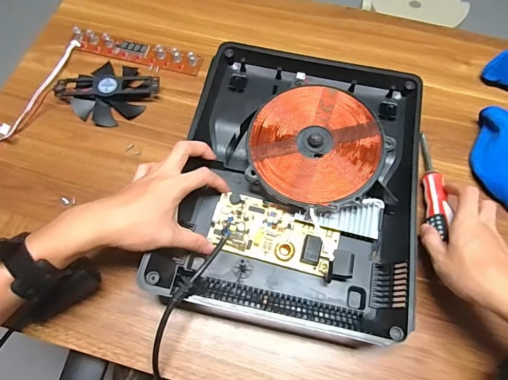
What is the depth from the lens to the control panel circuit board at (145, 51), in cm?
56.4
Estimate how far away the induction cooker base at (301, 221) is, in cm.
45.0
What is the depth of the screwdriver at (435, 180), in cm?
46.4
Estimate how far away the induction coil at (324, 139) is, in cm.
43.9
